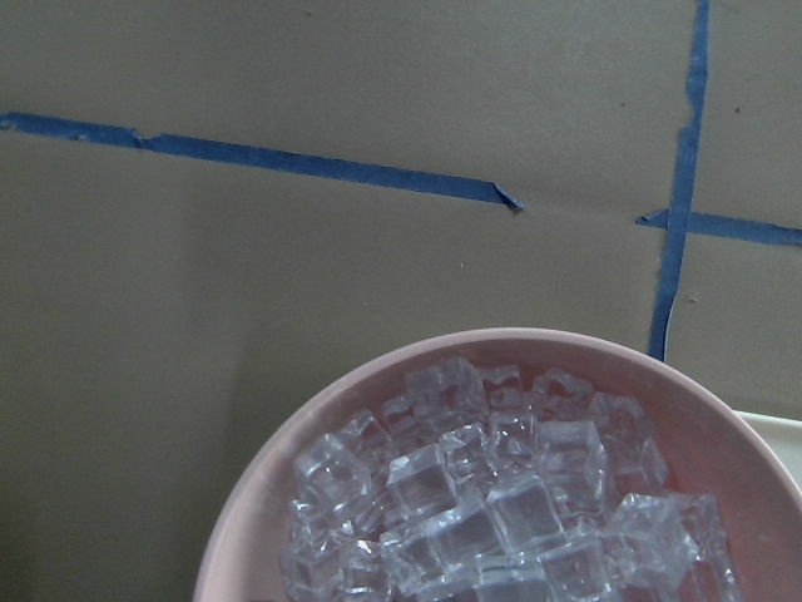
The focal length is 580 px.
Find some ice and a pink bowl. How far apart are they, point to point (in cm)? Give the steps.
Ice: at (519, 501), depth: about 21.1 cm
Pink bowl: at (717, 457), depth: about 20.7 cm
Offset in the image plane: about 7.2 cm
Depth offset = 21.1 - 20.7 = 0.4 cm
Straight-line distance = sqrt(offset in the image plane^2 + depth offset^2) = sqrt(7.2^2 + 0.4^2) = 7.2 cm
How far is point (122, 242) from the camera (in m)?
0.284
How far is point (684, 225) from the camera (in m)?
0.279
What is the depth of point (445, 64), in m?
0.285
